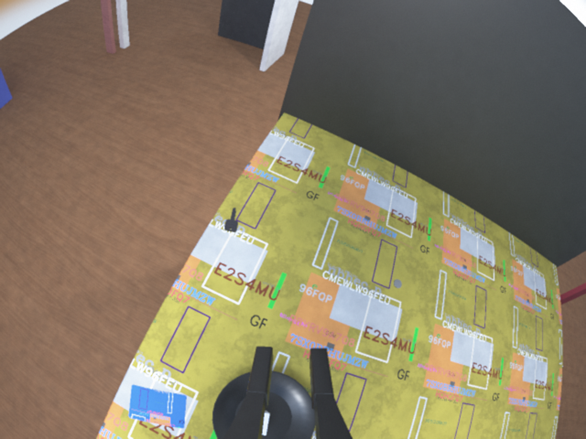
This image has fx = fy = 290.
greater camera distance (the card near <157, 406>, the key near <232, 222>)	the key
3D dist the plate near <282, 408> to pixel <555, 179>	795 mm
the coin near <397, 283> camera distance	528 mm
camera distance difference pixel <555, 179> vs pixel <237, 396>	154 mm
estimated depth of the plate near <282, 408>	369 mm
